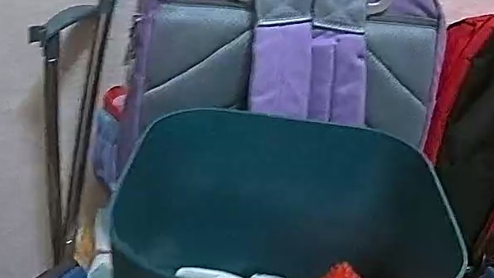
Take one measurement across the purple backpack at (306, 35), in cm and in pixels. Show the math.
True size ~ 30.4 cm
Endpoints: (128, 52), (444, 23)
Apparent size = sqrt((444 - 128)**2 + (52 - 23)**2) = 317 px
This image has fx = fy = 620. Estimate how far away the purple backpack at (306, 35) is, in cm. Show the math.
Depth = focal length * true size / apparent size = 620 * 30.4 / 317 = 59.5 cm
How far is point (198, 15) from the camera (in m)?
0.543
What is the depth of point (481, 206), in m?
0.754
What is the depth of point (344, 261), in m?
0.554
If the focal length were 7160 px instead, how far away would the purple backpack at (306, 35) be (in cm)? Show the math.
Depth = focal length * true size / apparent size = 7160 * 30.4 / 317 = 686.6 cm
